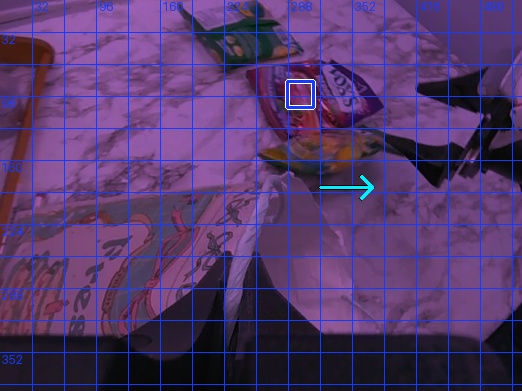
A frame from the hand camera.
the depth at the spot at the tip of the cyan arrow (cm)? 59.4
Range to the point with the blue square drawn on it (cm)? 61.5
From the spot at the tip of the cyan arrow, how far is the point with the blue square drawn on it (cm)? 16.5
